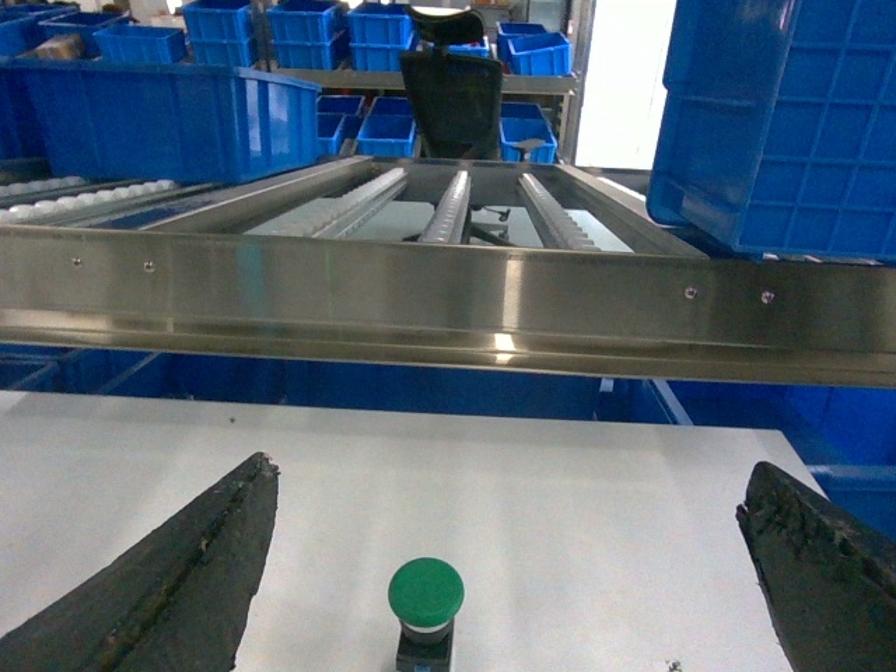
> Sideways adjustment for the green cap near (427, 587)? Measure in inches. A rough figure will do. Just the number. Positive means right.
-1
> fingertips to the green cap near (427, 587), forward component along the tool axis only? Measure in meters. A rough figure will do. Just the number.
0.10
